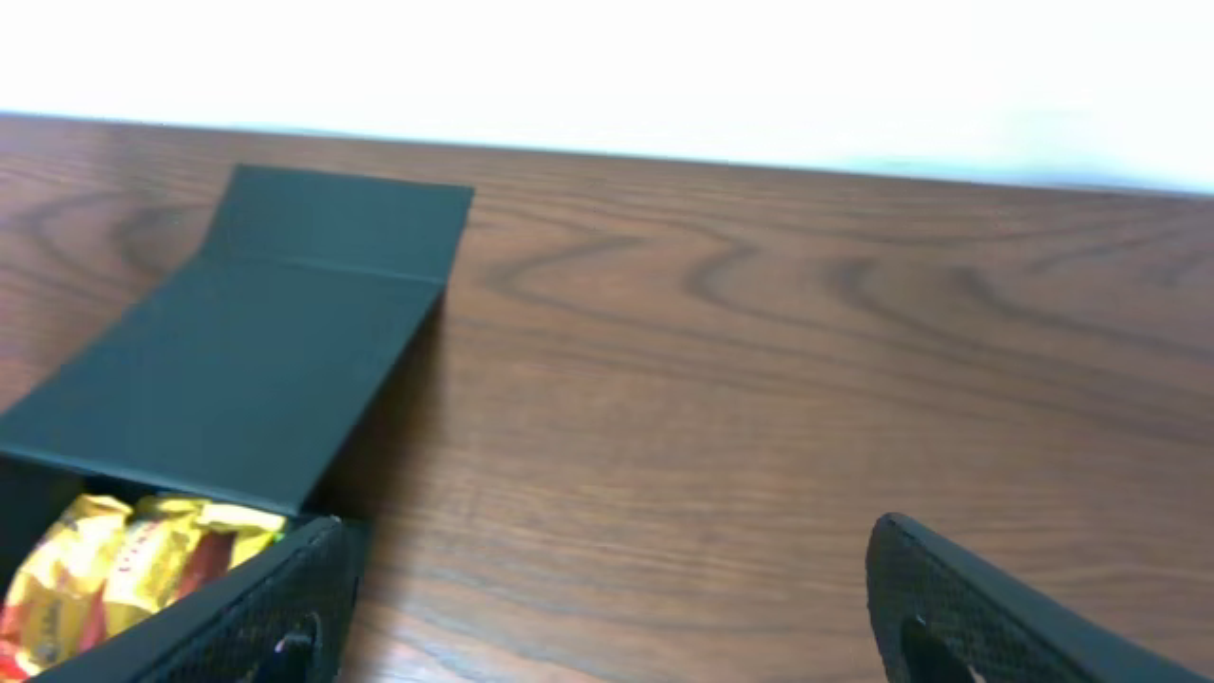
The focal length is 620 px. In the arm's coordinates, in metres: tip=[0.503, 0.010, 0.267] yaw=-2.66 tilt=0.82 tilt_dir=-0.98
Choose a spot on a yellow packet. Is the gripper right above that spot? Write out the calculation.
Yellow packet: pixel (61, 575)
Going straight down, the gripper lands at: (660, 580)
Offset right in the picture ≈ -0.333 m
Offset up in the picture ≈ 0.000 m
Picture right, in the arm's axes = (cos(yaw), sin(yaw)) = (cos(-2.66), sin(-2.66)) = (-0.886, -0.463)
Picture up, in the arm's axes = (-sin(yaw), cos(yaw)) = (0.463, -0.886)
Move = offset right × picture right + offset up × picture up = -0.333 × (-0.886, -0.463) + 0.000 × (0.463, -0.886) = (0.295, 0.154) m
Goal = tip + move = (0.503, 0.010) + (0.295, 0.154) = (0.798, 0.164) m
Distance to move = √(0.295² + 0.154²) = 0.333 m
Lined up (within 0.02 m)? 0.333 ≥ 0.02, so no
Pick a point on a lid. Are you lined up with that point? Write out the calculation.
Lid: pixel (209, 401)
Going straight down, the gripper lands at: (660, 580)
Offset right in the picture ≈ -0.256 m
Offset up in the picture ≈ 0.095 m
Picture right, in the arm's axes = (cos(yaw), sin(yaw)) = (cos(-2.66), sin(-2.66)) = (-0.886, -0.463)
Picture up, in the arm's axes = (-sin(yaw), cos(yaw)) = (0.463, -0.886)
Move = offset right × picture right + offset up × picture up = -0.256 × (-0.886, -0.463) + 0.095 × (0.463, -0.886) = (0.271, 0.034) m
Goal = tip + move = (0.503, 0.010) + (0.271, 0.034) = (0.774, 0.044) m
Distance to move = √(0.271² + 0.034²) = 0.273 m
Lined up (within 0.02 m)? 0.273 ≥ 0.02, so no
